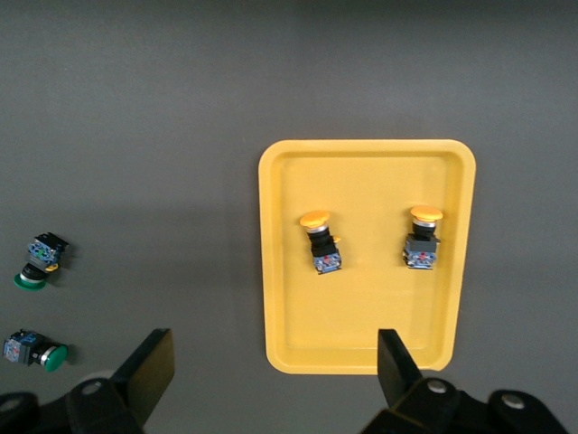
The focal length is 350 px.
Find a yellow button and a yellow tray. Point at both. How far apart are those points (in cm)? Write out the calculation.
Yellow button: pixel (316, 219), depth ≈ 44.6 cm
Yellow tray: pixel (323, 320), depth ≈ 51.9 cm
Difference across the image ≈ 15.1 cm
Depth difference = 51.9 - 44.6 = 7.3 cm
Distance = sqrt(difference across the image^2 + depth difference^2) = sqrt(15.1^2 + 7.3^2) = 16.8 cm
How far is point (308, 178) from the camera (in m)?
0.463
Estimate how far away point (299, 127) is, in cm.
44.9
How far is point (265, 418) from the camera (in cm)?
57.4
